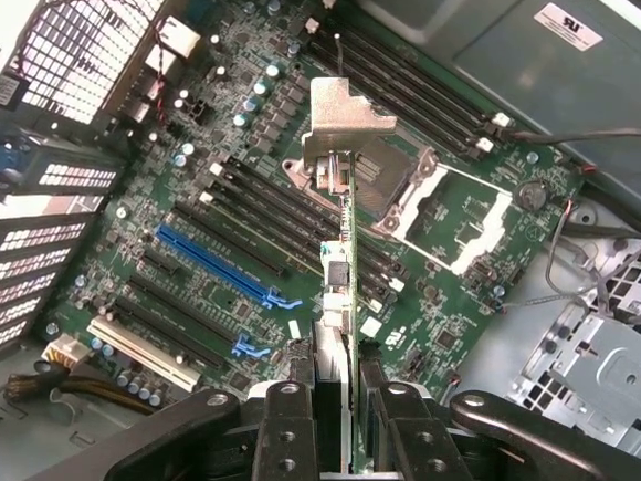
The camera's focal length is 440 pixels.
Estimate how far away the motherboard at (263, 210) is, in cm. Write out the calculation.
Actual size ≈ 29.5 cm
Edge pixels: (130, 129), (476, 341)
Size in pixels = √((476 - 130)² + (341 - 129)²) = 406 px
Distance = focal length × actual size / size in pixels = 440 × 29.5 / 406 = 32.0 cm
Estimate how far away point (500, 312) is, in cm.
31.4
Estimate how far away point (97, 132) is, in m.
0.28
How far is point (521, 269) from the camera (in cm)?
32.2
